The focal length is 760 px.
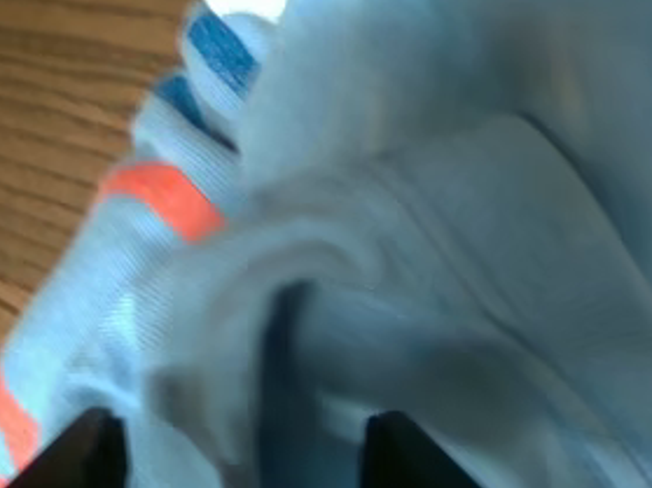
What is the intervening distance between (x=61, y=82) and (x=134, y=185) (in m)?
0.072

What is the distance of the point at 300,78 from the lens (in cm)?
9.9

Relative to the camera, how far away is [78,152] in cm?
18.5

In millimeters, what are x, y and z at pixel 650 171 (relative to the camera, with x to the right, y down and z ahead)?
(40, -9, 98)

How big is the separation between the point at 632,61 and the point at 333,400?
5.8 centimetres

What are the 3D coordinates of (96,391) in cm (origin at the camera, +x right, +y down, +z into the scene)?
(-3.6, 2.3, 11.8)

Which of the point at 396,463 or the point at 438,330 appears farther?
the point at 438,330

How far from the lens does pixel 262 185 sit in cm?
10.4

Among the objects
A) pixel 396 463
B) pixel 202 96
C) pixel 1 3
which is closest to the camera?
pixel 396 463

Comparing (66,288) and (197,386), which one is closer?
(197,386)

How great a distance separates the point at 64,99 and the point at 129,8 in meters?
0.029

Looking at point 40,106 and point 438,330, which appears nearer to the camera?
point 438,330

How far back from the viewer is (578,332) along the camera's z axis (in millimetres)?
102

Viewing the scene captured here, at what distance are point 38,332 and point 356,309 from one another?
64mm

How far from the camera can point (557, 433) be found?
110 millimetres

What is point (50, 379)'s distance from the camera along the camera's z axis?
128 millimetres

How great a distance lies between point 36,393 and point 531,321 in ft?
0.274

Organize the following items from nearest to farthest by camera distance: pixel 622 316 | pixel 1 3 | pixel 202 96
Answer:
pixel 622 316 < pixel 202 96 < pixel 1 3

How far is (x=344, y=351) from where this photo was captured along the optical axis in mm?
104

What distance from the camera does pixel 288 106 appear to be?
0.329ft

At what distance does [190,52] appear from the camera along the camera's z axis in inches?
5.29

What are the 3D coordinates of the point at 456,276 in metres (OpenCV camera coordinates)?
(0.016, 0.004, 0.097)

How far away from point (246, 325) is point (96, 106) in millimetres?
106
